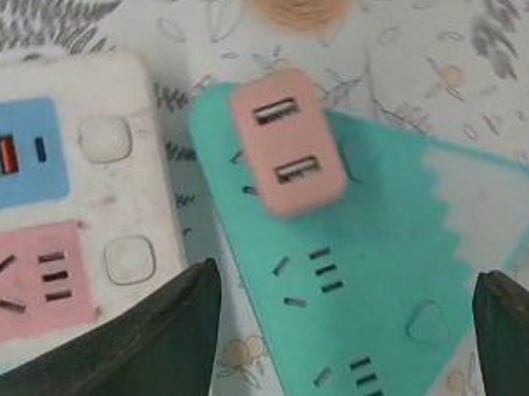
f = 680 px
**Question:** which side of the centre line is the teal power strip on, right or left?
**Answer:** Right.

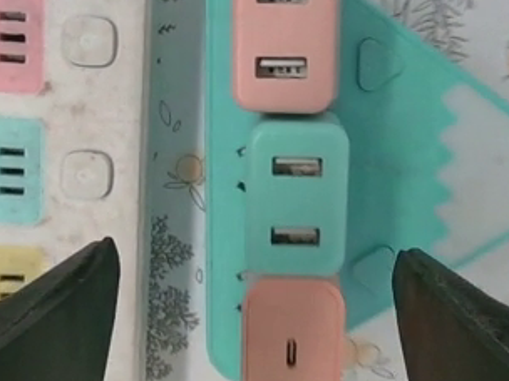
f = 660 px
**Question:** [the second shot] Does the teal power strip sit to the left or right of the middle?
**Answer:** Right.

